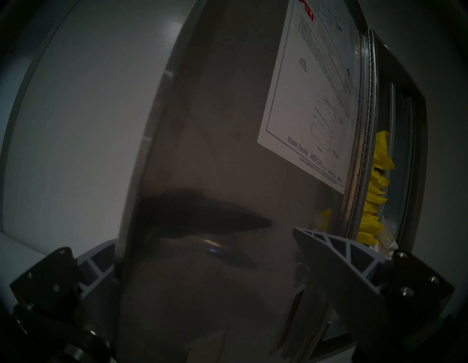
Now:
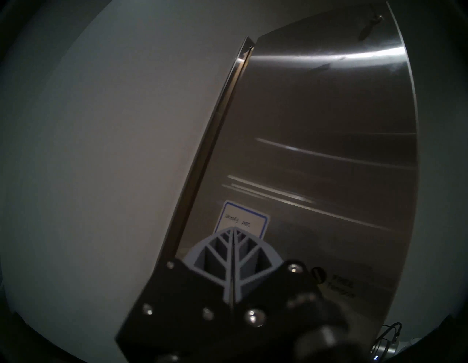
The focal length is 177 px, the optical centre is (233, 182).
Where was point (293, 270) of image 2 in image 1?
on the gripper
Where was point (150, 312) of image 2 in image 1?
on the gripper
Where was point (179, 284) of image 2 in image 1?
on the gripper
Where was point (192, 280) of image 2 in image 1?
on the gripper
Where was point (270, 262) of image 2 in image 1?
on the gripper
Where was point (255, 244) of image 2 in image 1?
on the gripper
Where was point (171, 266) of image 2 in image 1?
on the gripper
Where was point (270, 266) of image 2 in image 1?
on the gripper
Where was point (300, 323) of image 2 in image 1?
on the gripper
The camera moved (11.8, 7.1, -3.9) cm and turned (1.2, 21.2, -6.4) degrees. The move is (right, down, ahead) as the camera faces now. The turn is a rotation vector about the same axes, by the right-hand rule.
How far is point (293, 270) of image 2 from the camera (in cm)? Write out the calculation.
Match in image 1: it moves with the camera, so can't triangulate
Estimated depth ≈ 7.4 cm
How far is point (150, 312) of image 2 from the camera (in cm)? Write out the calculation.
Match in image 1: it moves with the camera, so can't triangulate
Estimated depth ≈ 5.3 cm
